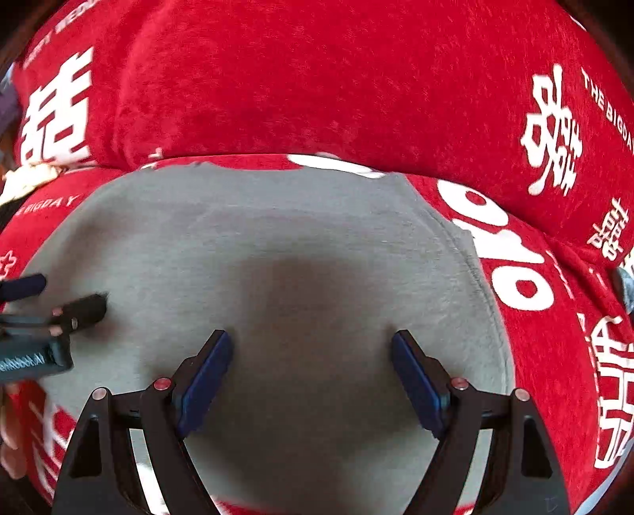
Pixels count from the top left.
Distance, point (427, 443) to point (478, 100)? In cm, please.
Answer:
30.3 centimetres
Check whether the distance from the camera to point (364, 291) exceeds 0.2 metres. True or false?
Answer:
false
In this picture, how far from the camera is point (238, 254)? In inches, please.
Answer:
6.2 inches
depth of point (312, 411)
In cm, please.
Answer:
10.1 centimetres
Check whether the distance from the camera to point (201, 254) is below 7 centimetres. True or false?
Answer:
false
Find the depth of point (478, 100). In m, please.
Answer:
0.164 metres
